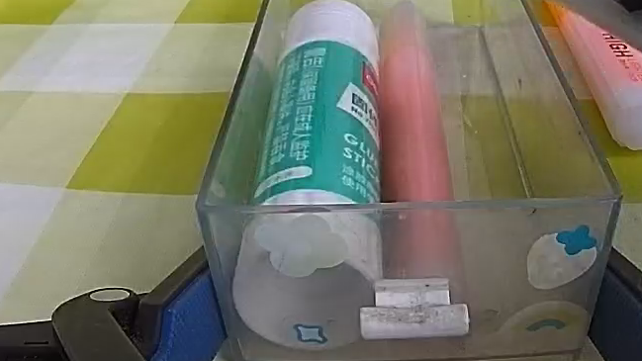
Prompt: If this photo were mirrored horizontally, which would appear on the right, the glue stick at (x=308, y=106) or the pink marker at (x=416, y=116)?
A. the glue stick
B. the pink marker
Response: A

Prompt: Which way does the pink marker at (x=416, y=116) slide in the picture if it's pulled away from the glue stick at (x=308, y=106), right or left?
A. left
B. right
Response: B

